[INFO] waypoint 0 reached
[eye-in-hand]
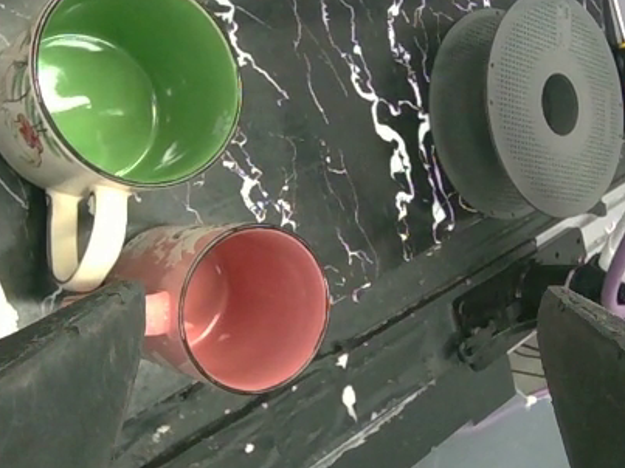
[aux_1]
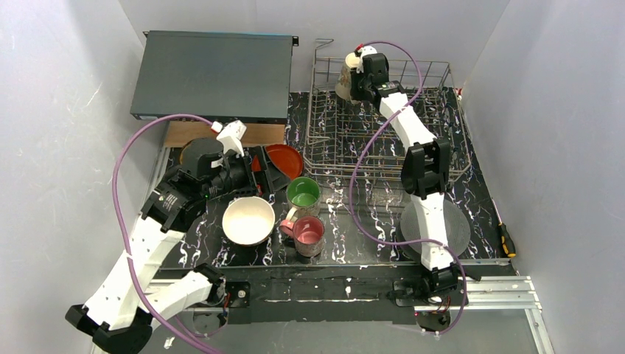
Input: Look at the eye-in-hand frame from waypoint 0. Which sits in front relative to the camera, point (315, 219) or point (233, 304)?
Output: point (233, 304)
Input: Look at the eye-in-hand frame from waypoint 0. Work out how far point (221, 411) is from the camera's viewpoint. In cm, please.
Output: 46.6
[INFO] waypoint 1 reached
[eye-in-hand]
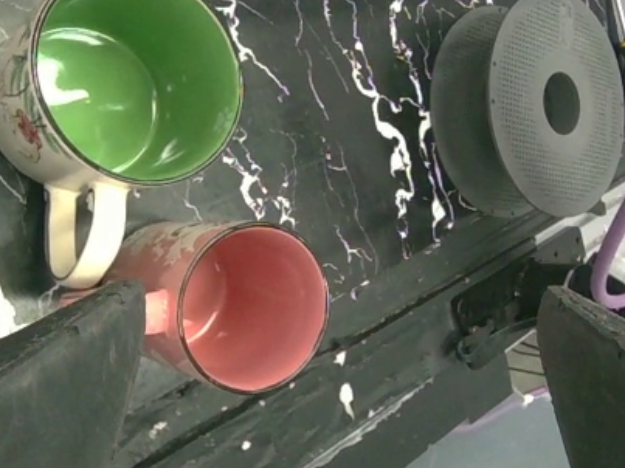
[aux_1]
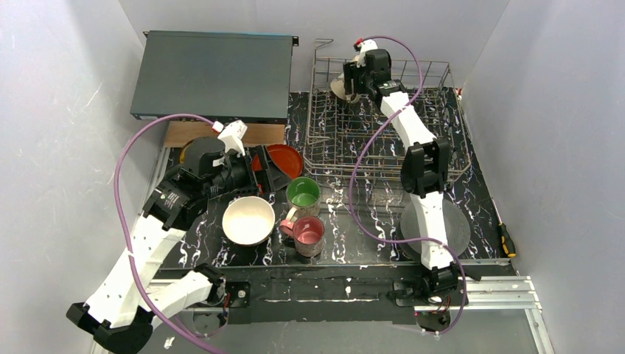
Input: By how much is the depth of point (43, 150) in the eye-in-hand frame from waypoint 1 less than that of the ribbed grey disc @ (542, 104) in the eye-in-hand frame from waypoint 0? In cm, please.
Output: 25.9
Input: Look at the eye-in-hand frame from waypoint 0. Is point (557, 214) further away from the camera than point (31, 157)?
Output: yes
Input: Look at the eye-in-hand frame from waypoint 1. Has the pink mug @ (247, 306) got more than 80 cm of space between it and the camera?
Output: no
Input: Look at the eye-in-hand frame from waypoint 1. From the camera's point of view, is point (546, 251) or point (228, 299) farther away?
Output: point (546, 251)
